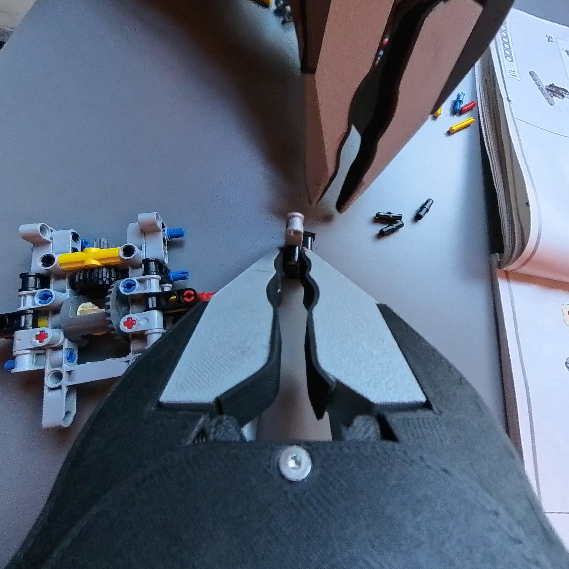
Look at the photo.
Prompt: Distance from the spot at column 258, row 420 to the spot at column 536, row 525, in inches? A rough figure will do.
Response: around 4 inches

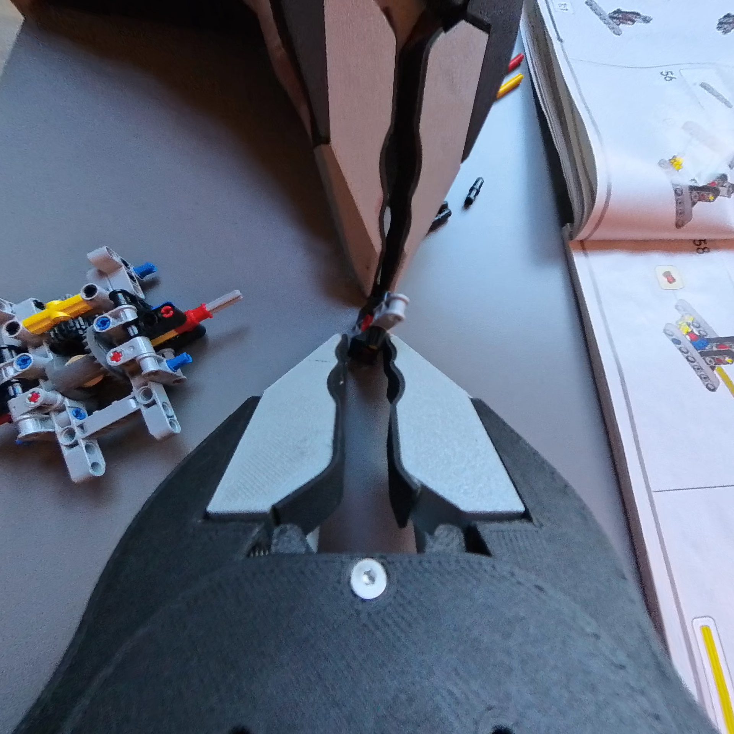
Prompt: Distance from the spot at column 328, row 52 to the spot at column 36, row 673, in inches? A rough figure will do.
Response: around 10 inches

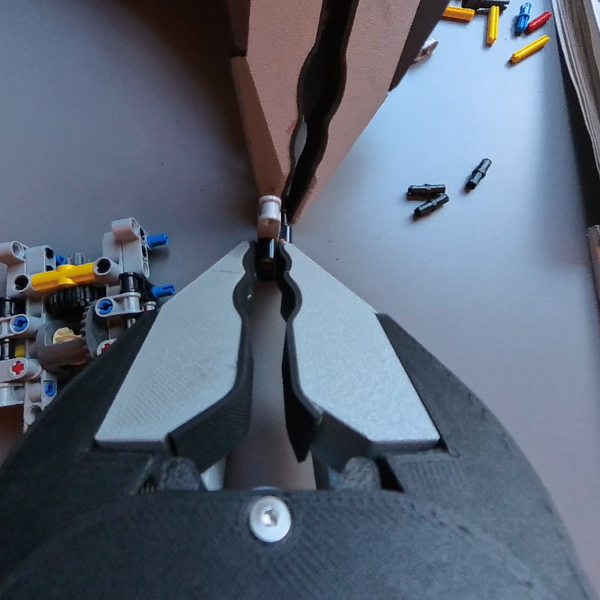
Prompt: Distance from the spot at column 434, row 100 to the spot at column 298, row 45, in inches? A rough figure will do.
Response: around 4 inches

